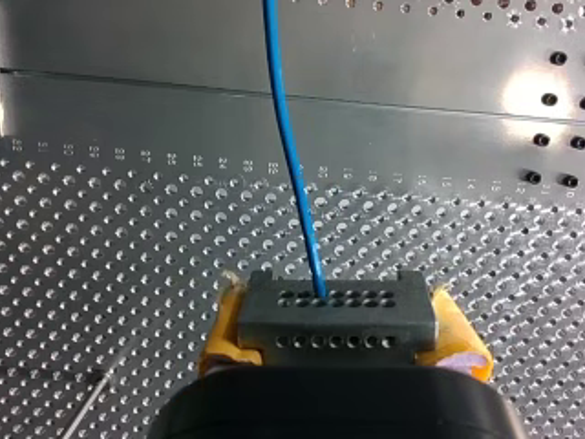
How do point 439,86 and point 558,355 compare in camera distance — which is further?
point 558,355

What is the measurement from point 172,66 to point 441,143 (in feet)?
0.699

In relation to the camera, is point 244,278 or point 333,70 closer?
point 333,70

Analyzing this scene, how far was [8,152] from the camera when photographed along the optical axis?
1.474 feet

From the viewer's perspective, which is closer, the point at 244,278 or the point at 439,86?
the point at 439,86

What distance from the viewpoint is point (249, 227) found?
0.455m

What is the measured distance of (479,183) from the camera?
1.426 feet

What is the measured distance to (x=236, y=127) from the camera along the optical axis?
43.3 centimetres

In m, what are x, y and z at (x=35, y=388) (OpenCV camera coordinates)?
(-0.231, 0.153, 0.511)

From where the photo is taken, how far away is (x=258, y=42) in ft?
1.357

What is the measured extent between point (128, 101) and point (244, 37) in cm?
10.1

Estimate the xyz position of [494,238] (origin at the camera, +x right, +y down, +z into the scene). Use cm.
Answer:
(16.7, 1.6, 44.6)

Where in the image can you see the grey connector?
(337,310)

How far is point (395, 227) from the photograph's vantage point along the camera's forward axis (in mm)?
449

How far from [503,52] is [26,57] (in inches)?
13.95

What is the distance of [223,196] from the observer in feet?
1.479

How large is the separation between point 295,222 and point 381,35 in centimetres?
15.9

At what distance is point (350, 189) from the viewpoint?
0.442 metres
